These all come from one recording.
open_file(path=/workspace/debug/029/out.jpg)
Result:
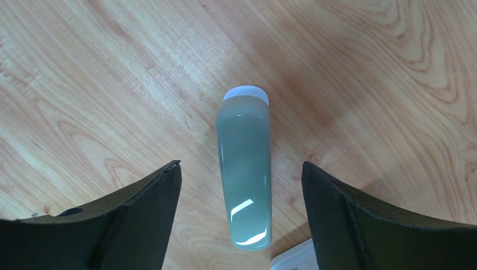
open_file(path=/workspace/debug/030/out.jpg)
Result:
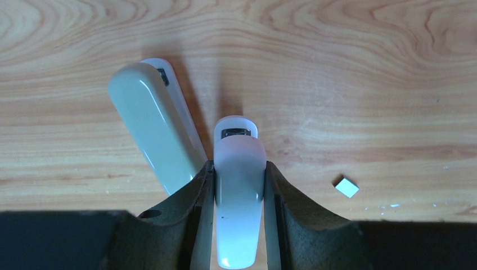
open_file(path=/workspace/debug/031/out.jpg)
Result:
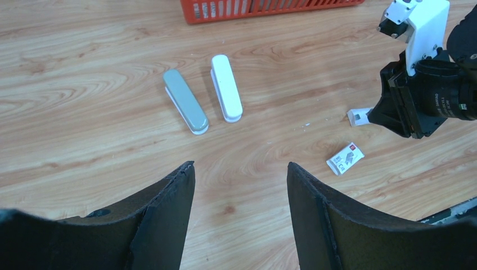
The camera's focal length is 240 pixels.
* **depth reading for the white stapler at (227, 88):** 38 cm
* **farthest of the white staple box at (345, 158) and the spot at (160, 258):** the white staple box at (345, 158)
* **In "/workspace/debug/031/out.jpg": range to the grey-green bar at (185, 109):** 37 cm
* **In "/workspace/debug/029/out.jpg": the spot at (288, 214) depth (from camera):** 19 cm
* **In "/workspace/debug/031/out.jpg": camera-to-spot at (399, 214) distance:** 40 cm
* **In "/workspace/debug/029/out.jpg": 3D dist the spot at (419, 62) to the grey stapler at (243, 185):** 13 cm
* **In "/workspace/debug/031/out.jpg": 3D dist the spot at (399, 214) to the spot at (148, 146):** 43 cm
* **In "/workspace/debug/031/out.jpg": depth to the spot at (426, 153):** 44 cm
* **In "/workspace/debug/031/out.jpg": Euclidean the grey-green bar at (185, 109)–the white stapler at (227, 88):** 7 cm
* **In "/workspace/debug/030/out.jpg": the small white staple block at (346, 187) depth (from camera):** 21 cm
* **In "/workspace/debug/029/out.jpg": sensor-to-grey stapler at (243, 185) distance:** 13 cm
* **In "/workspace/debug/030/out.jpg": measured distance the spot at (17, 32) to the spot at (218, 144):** 16 cm
